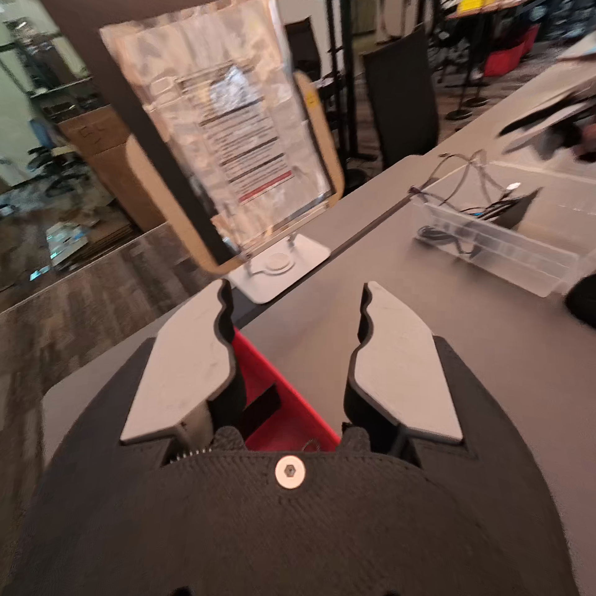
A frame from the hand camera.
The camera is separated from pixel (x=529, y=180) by 51.0 centimeters.
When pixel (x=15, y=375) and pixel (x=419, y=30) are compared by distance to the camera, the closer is pixel (x=419, y=30).
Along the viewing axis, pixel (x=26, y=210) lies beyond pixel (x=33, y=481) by 278.6 centimeters.
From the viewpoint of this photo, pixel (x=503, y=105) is 107.1 centimeters away.
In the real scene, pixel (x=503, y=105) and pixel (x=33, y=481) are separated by 264.3 centimeters, point to point.
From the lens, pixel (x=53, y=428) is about 44.4 centimeters away.
